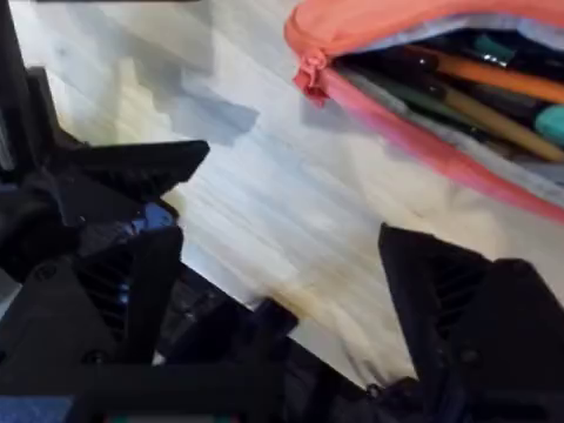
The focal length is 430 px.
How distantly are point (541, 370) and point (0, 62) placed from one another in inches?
9.86

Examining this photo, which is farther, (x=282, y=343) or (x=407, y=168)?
(x=282, y=343)

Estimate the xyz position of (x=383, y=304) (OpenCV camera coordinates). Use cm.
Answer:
(9.9, 9.1, 42.2)

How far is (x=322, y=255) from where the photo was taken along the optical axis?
0.416 meters

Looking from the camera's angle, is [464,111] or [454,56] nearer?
[454,56]

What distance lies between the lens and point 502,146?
0.890 feet

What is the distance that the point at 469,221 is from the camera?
0.336 metres

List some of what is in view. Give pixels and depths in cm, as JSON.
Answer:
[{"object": "orange pen", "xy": [508, 80], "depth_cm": 23.4}]

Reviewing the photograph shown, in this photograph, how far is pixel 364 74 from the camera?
9.70 inches

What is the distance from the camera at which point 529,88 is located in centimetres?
23.2

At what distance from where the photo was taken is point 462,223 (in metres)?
0.340

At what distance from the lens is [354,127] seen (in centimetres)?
32.9

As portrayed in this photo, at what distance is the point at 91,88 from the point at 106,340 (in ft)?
1.174

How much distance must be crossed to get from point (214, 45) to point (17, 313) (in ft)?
0.875

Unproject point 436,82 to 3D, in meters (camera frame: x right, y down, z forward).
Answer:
(0.092, -0.077, 0.256)

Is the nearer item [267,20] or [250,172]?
[267,20]

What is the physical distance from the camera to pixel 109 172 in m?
0.273

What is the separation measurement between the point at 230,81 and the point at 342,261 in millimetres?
193
